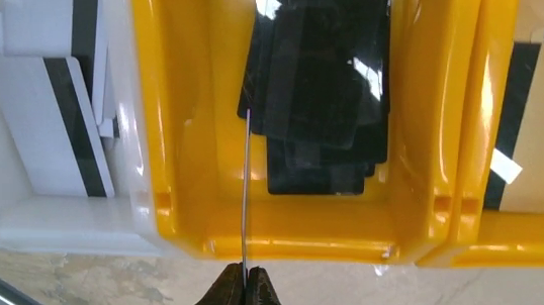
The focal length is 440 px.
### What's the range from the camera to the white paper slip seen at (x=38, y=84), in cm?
approx. 22.6 cm

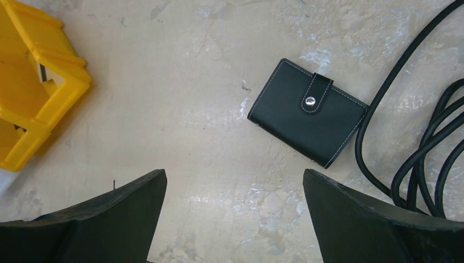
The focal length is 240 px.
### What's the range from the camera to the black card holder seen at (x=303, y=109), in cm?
approx. 24.3 cm

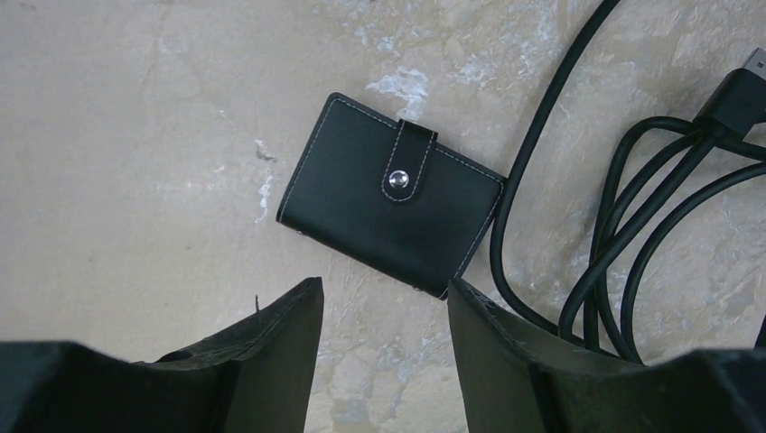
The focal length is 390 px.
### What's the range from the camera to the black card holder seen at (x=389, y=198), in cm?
approx. 20.0 cm

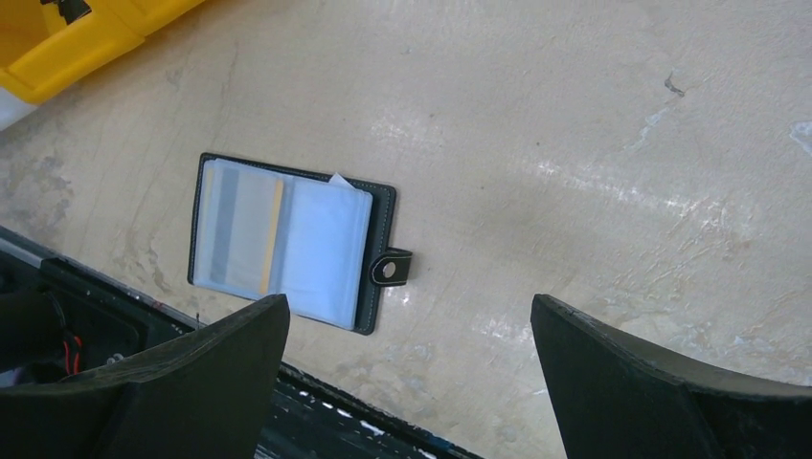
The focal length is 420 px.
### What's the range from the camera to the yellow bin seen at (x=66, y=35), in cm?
approx. 28.4 cm

